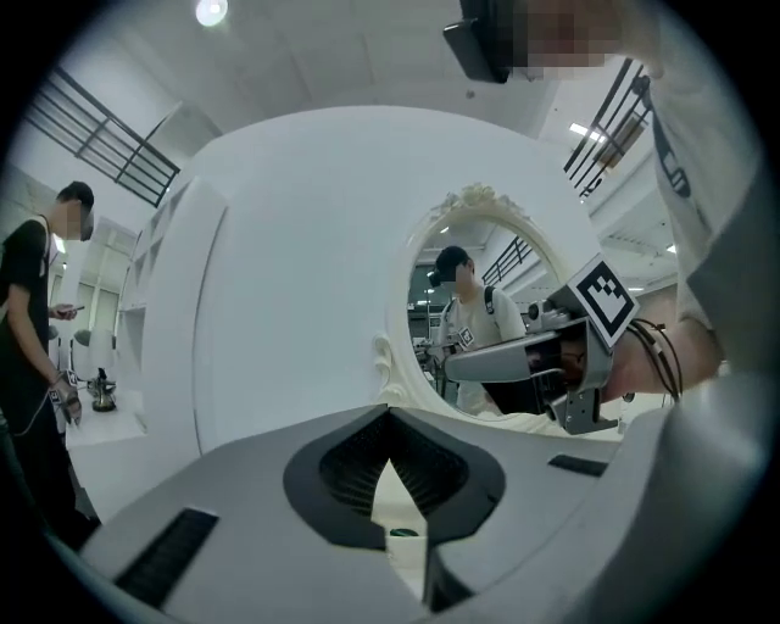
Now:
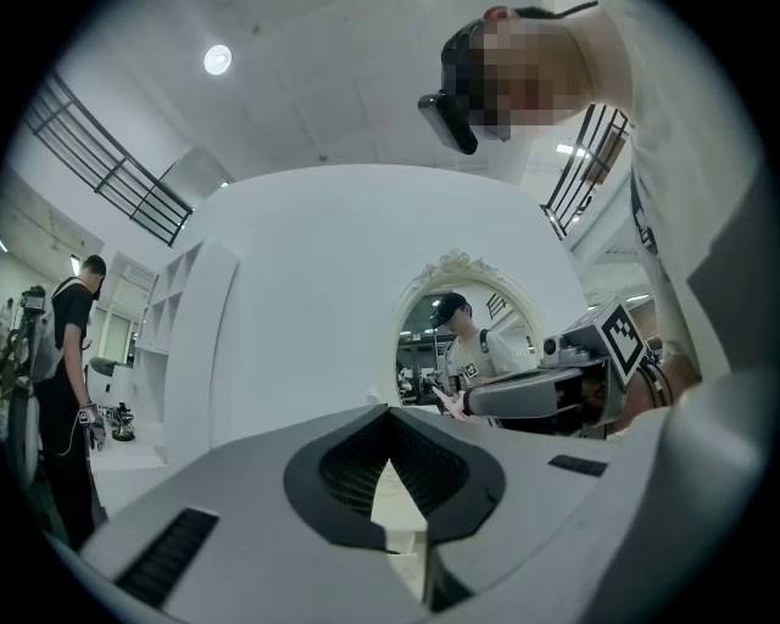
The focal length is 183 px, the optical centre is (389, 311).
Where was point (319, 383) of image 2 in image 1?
[316, 327]
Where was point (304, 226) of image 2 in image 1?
[302, 163]
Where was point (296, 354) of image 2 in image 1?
[290, 295]
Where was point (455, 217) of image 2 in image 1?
[474, 157]
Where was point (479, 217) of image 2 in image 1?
[500, 160]
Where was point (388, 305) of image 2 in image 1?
[400, 238]
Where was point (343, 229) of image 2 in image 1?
[347, 164]
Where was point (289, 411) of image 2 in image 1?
[280, 362]
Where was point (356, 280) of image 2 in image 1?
[362, 213]
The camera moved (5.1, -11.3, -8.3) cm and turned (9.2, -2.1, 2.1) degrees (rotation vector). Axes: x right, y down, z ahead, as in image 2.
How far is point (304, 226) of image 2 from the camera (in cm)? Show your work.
Same point in image 1: (302, 163)
Lens distortion: too large to triangulate
Depth by eye ≈ 91.7 cm
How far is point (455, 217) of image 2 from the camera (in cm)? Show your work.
Same point in image 1: (474, 157)
Lens distortion: too large to triangulate
Depth by eye ≈ 71.2 cm
